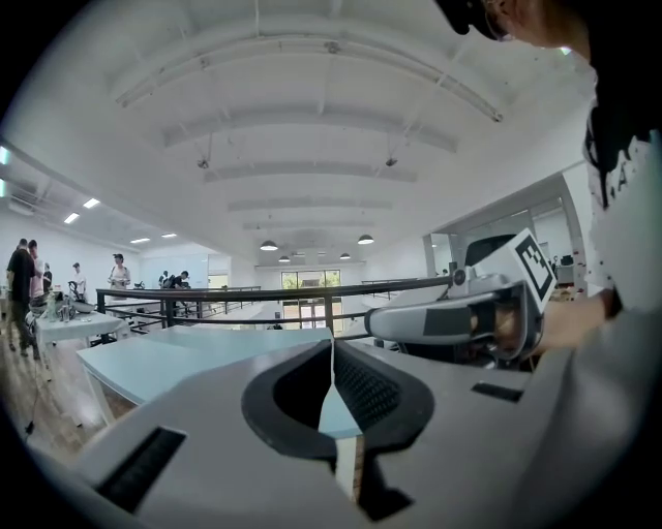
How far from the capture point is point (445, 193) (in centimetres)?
300.8

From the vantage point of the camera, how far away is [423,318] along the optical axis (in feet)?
0.346

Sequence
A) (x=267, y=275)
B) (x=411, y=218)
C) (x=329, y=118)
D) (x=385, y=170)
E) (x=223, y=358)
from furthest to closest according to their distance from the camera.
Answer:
1. (x=267, y=275)
2. (x=411, y=218)
3. (x=385, y=170)
4. (x=329, y=118)
5. (x=223, y=358)

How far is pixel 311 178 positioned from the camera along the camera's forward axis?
373.3 centimetres

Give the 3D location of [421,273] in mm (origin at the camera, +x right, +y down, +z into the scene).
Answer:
(2734, 314, 4238)

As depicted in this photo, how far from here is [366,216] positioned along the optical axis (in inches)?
225.26

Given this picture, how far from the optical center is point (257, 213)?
4.819 m

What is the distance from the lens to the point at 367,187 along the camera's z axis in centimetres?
425.5

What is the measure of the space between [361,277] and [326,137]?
18.242ft

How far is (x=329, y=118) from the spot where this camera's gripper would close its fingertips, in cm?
306.5

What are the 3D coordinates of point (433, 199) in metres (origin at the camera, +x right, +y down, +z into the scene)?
(2.677, -1.625, 3.402)

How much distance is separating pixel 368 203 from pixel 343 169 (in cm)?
180.4

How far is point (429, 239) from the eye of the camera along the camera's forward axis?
13.757ft

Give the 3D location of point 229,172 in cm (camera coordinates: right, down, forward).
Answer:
(-241.7, -218.7, 302.9)

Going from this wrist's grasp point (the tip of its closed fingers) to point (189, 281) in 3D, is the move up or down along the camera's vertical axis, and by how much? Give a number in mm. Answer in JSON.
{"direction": "down", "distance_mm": 619}

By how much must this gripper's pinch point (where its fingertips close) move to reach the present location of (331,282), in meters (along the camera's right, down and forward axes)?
(0.060, 0.790, 6.432)

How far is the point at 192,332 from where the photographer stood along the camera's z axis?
2.626ft

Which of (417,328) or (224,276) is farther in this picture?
(224,276)

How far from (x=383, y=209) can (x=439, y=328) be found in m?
5.790

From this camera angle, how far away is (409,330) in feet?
0.355

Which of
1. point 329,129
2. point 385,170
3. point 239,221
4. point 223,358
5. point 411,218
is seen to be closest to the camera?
point 223,358

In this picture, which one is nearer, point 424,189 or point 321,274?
point 424,189

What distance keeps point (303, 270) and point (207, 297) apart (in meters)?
5.403

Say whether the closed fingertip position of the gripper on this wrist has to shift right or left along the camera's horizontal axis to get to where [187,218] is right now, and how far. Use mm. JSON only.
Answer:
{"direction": "left", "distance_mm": 3301}

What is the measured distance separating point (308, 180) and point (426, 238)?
3.775m

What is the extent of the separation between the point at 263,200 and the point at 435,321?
17.228 feet

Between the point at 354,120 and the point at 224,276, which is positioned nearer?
the point at 354,120
